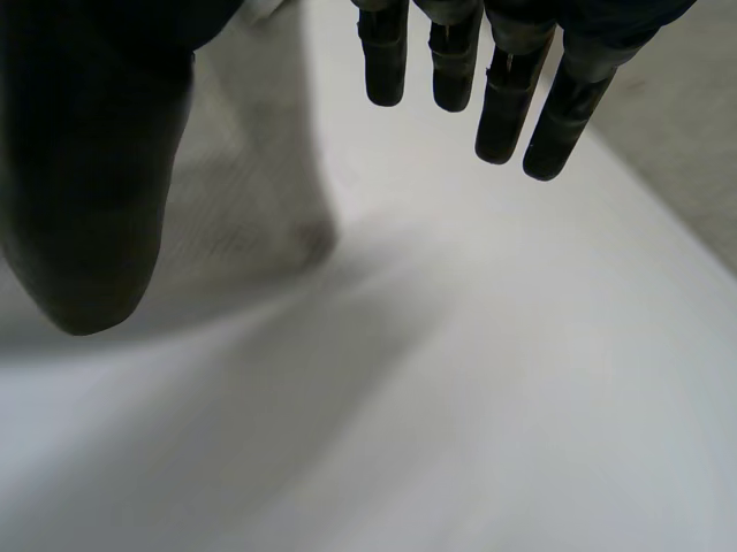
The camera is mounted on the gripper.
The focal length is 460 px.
How far from the camera would you say the spot at pixel 669,238 is? -> 22.9 inches
How much distance separates the camera from the spot at pixel 454,220? -> 15.8 inches
Estimate the depth separation of the spot at pixel 722,202 relative to the spot at pixel 355,138. -> 7.2 inches
Is the spot at pixel 600,199 nearer to the point the photo was taken from than the spot at pixel 407,120? -> no
In three-dimensional space, how far apart are the spot at pixel 600,199 and the spot at pixel 355,138? -> 13.3 inches
Tell me the distance between the camera and the spot at pixel 392,190. -> 15.1 inches
